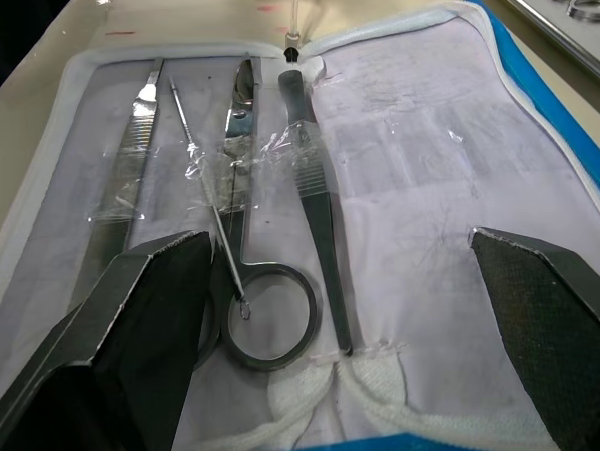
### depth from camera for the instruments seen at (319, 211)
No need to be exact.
about 4 in

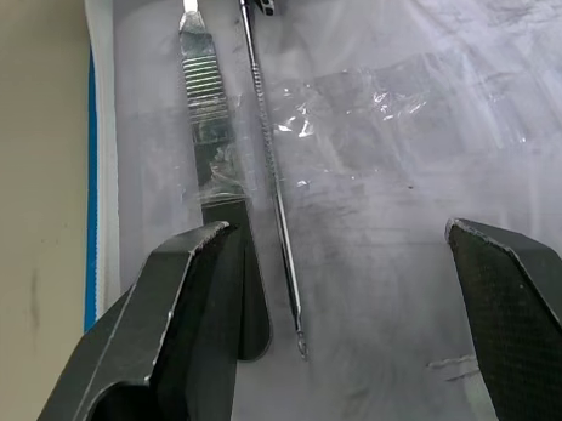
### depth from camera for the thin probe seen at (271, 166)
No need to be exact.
about 5 in

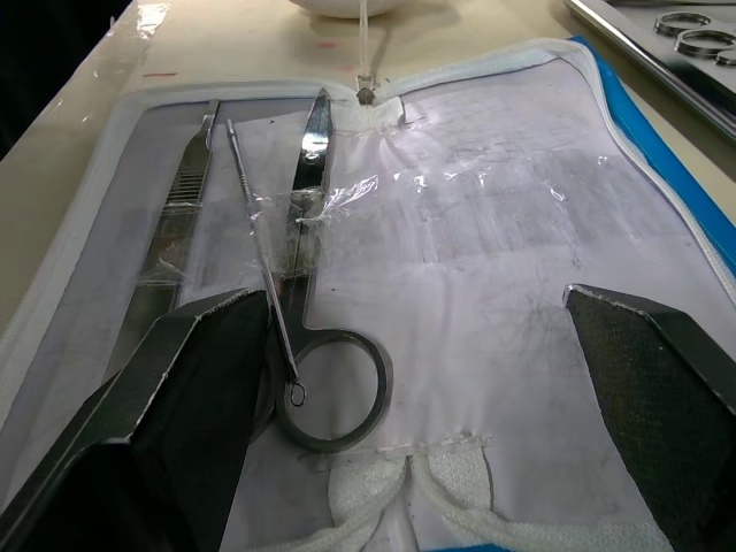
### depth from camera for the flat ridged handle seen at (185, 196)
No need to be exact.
about 5 in

